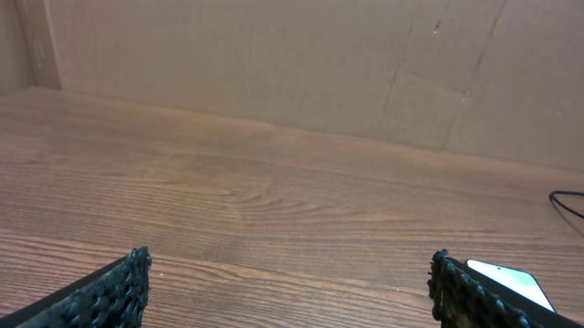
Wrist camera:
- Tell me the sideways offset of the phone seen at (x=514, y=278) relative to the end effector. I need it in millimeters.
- right: 245 mm
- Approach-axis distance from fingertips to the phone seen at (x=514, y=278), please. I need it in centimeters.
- 16.5 cm
